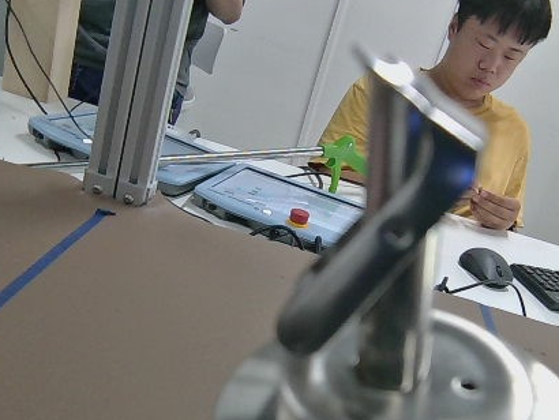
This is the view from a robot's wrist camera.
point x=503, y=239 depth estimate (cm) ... 126
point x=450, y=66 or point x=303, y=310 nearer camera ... point x=303, y=310
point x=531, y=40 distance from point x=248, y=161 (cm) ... 73
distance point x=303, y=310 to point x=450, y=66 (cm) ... 147
